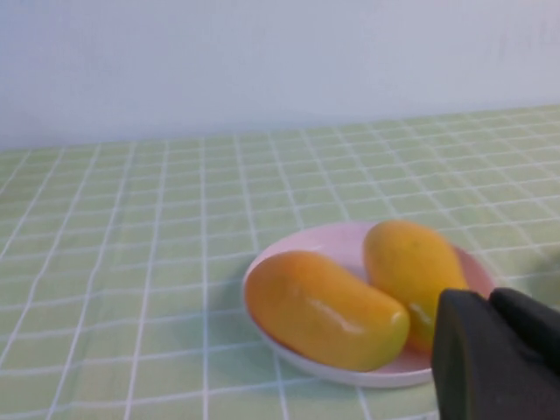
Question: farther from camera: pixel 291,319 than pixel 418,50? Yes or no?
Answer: no

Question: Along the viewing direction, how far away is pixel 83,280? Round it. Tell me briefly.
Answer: It's 47cm away.

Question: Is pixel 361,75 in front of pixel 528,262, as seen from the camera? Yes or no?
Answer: no

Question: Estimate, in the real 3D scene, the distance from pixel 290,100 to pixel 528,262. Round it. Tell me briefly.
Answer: Just about 43cm.

